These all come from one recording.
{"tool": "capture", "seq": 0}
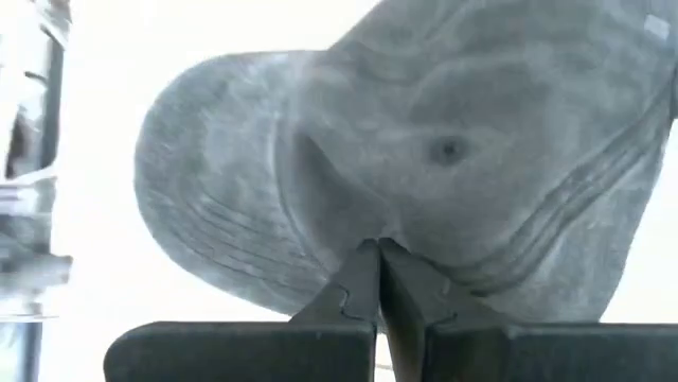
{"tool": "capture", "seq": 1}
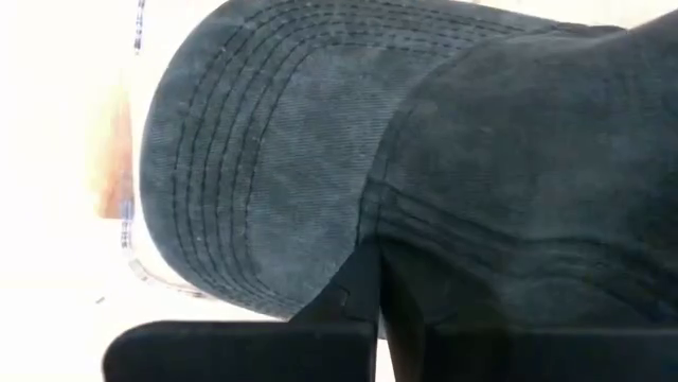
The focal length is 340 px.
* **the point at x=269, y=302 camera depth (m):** 0.122
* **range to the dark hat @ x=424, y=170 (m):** 0.095
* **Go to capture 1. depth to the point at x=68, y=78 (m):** 0.134
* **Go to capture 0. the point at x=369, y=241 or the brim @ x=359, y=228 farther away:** brim @ x=359, y=228
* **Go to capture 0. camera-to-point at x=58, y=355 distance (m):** 0.236
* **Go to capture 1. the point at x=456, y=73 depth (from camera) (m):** 0.098
